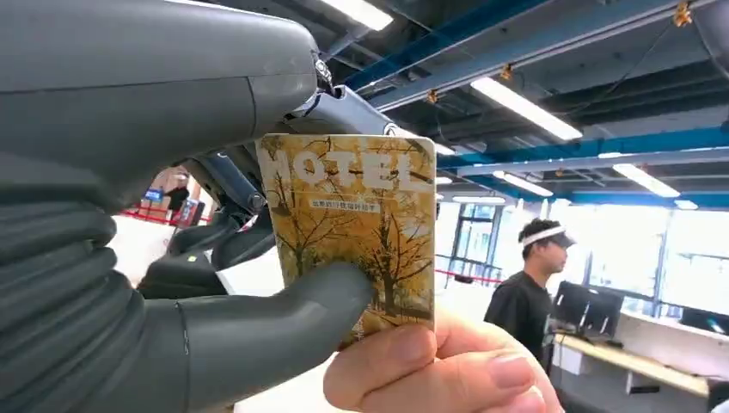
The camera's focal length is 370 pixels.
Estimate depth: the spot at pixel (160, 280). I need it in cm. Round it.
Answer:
65 cm
